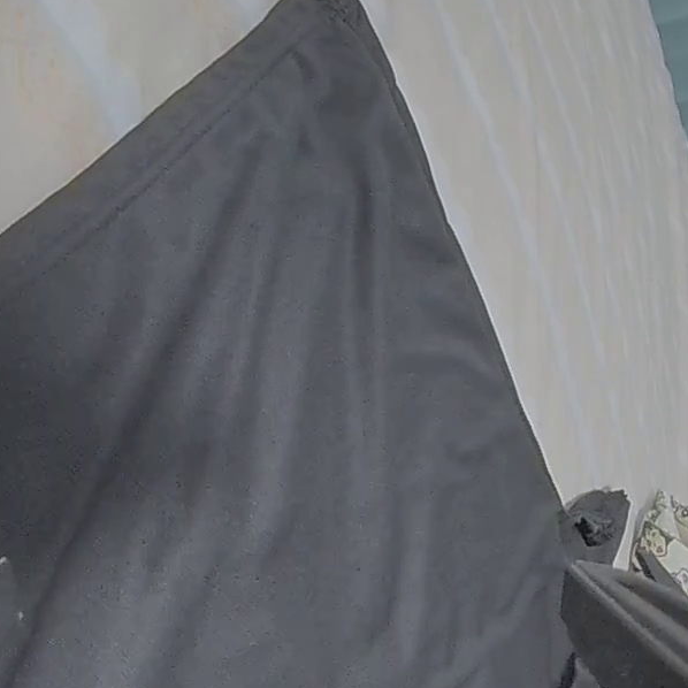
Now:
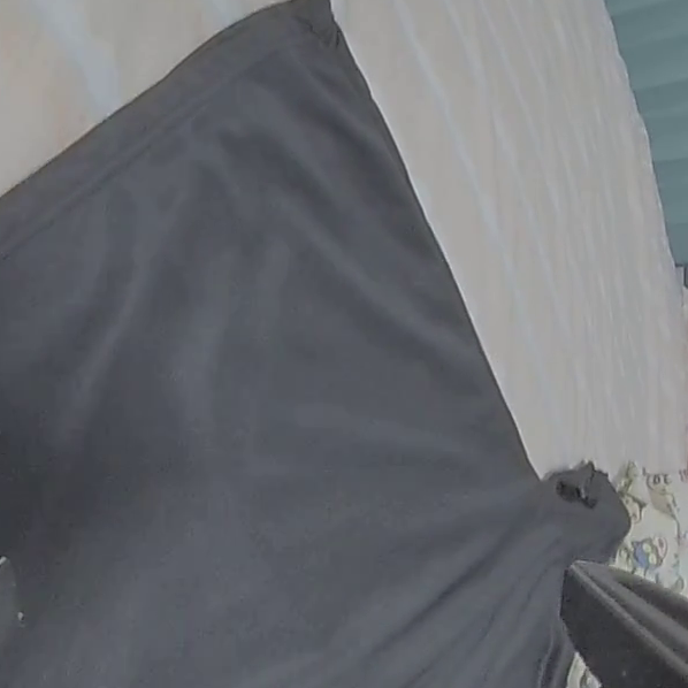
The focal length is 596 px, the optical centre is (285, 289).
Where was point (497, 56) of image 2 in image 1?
[542, 71]
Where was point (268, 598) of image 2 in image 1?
[277, 644]
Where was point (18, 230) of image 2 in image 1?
[25, 271]
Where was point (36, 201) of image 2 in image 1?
[45, 239]
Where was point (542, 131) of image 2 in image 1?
[585, 149]
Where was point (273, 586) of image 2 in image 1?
[283, 632]
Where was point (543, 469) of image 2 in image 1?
[567, 497]
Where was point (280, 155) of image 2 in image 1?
[311, 184]
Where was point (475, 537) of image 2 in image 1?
[495, 575]
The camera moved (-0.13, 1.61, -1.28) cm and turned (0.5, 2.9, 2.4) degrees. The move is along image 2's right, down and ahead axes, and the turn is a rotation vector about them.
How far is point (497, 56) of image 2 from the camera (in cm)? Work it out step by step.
Match in image 1: (542, 71)
Lens distortion: too large to triangulate
Depth ≈ 45.7 cm
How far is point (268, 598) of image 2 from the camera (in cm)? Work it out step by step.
Match in image 1: (277, 644)
Lens distortion: too large to triangulate
Depth ≈ 21.7 cm
